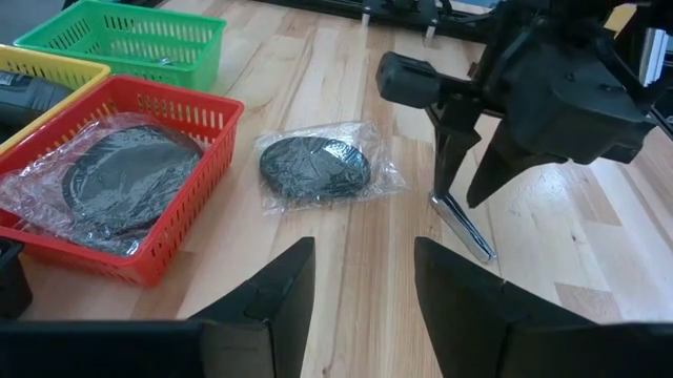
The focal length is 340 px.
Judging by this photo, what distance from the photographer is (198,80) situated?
12.53 inches

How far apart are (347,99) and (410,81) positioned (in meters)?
0.20

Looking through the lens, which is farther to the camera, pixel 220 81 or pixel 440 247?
pixel 220 81

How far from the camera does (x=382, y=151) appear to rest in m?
0.34

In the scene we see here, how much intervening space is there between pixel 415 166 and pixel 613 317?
19.3 centimetres

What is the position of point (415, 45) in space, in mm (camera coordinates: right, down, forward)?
(119, -226, 523)

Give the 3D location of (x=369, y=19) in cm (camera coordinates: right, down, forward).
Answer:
(5.0, -28.0, 54.9)

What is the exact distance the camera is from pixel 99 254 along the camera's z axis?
0.561 ft

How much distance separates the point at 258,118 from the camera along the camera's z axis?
35.3 cm

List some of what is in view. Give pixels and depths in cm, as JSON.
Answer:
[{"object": "dark grey round disc", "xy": [313, 169], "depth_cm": 29.7}]

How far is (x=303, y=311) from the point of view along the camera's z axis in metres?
0.08

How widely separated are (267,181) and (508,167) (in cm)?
19.1

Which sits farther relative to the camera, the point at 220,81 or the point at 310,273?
the point at 220,81

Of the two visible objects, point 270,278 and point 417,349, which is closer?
point 270,278

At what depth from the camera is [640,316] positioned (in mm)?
251

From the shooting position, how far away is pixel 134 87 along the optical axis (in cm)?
27.3

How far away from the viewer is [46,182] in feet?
0.72

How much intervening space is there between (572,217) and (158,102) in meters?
0.38
